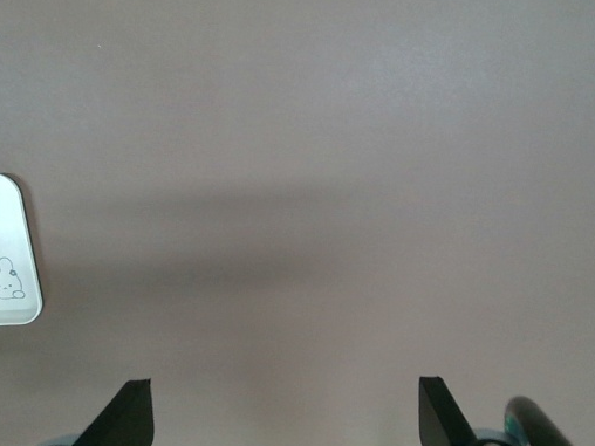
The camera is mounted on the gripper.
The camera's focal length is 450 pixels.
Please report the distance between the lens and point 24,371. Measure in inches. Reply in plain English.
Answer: The z-distance from the camera to point 24,371 is 27.6 inches.
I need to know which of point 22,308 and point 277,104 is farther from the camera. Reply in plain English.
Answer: Of point 22,308 and point 277,104, the more distant from the viewpoint is point 22,308.
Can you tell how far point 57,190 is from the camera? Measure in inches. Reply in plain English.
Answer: The camera is separated from point 57,190 by 24.8 inches.
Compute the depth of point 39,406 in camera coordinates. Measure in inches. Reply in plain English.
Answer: The camera depth at point 39,406 is 28.1 inches.
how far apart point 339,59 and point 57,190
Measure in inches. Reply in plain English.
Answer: Point 339,59 and point 57,190 sit about 16.4 inches from each other.
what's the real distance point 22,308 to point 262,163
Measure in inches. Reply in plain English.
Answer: Point 22,308 and point 262,163 are 16.3 inches apart.
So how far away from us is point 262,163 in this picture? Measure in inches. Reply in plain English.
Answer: The camera depth at point 262,163 is 23.3 inches.
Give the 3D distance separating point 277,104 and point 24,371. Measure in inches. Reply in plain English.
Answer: Going straight from point 277,104 to point 24,371 covers 21.9 inches.
